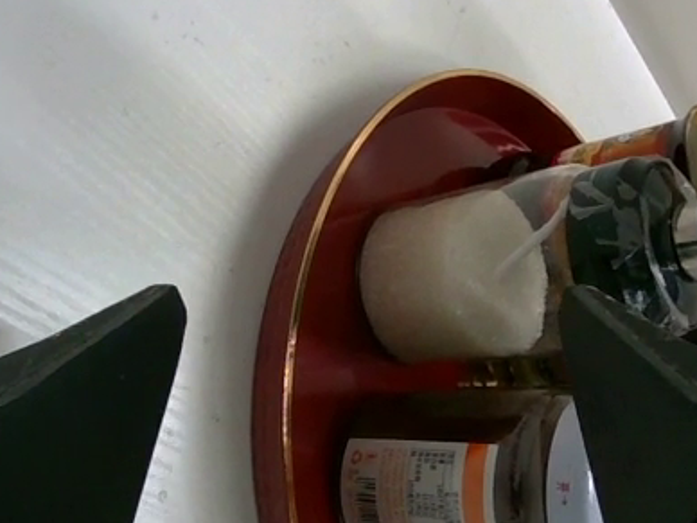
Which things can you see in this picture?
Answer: A red tray with a gold rim, a container of white grains, a jar with a white and orange label, part of another colourful container, a white surface and two dark gripper fingers.
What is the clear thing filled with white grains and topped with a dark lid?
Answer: It is a clear container of a white granular substance, possibly salt or sugar.
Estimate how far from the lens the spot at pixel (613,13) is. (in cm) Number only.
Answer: 51.0
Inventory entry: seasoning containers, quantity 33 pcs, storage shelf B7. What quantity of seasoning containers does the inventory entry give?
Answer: 33 pcs
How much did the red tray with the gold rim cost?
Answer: I can't tell its price from a photo.
